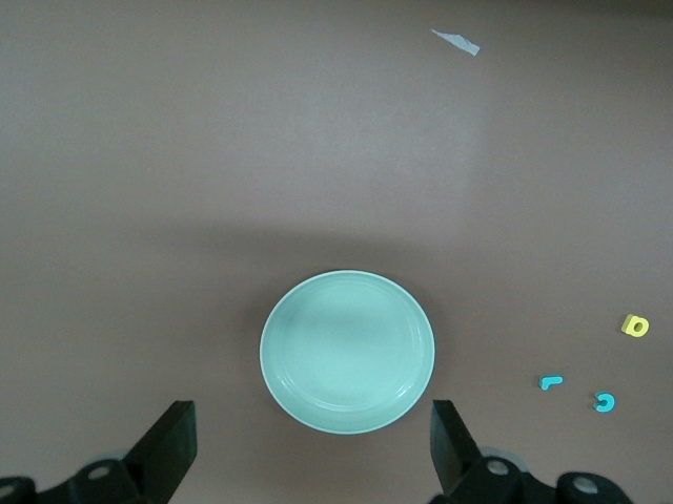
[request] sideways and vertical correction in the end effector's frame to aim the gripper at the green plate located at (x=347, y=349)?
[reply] 1.9 centimetres to the right and 7.5 centimetres down
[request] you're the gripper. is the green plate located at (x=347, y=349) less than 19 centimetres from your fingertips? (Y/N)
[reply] N
